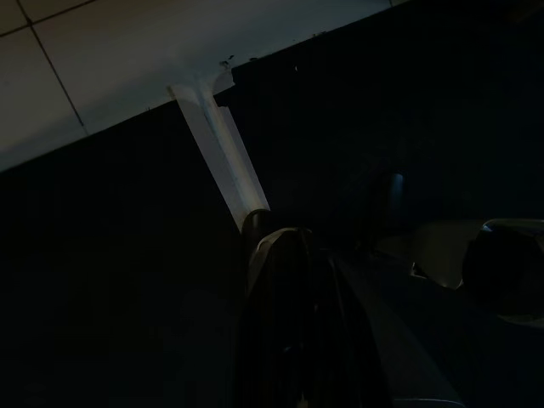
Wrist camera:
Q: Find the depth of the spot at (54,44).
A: 58.5 cm.
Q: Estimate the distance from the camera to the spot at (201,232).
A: 66.7 cm.
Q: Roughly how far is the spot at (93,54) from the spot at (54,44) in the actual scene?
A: 6.3 cm.
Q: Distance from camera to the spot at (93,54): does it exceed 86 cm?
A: No.
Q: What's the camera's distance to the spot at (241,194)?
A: 66.7 cm.
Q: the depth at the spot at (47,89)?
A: 59.5 cm.
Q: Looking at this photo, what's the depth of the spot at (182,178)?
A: 64.4 cm.
